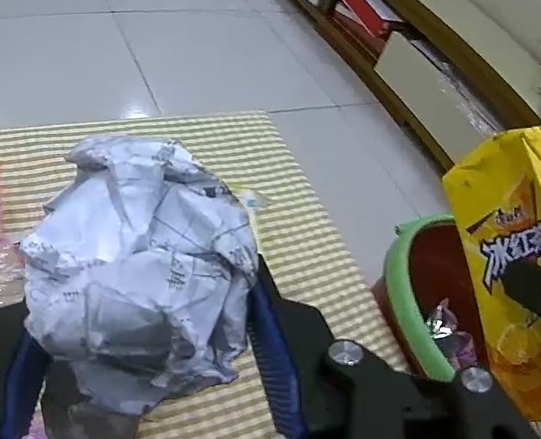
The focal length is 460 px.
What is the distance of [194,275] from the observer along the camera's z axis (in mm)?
92

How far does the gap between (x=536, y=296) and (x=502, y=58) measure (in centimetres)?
129.2

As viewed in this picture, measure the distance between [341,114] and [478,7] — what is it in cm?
71.7

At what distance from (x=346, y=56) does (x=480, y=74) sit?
625 millimetres

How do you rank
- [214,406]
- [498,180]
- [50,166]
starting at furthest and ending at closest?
[50,166] > [214,406] > [498,180]

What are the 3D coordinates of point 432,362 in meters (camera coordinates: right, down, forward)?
(0.149, 0.128, 0.378)

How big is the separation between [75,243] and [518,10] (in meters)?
1.734

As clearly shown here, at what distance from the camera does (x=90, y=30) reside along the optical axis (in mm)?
1305

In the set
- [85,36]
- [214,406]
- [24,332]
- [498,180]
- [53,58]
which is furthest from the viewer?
[85,36]

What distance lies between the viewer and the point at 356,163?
1.311 meters

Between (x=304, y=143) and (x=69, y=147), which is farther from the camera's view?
(x=304, y=143)

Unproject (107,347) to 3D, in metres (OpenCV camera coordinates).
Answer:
(-0.030, 0.025, 0.081)

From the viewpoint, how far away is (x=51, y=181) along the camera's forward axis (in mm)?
392

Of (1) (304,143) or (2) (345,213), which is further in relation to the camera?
(1) (304,143)

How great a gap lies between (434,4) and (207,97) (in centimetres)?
79.7

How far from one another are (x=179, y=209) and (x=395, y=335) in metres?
0.373

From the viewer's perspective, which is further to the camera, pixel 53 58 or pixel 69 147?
pixel 53 58

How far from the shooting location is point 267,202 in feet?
1.543

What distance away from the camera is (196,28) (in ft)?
4.913

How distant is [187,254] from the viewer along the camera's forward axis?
94 millimetres

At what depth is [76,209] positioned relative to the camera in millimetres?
91

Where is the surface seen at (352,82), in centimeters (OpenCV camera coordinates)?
(31.0, -48.0, 159.4)

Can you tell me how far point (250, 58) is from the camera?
4.838 ft
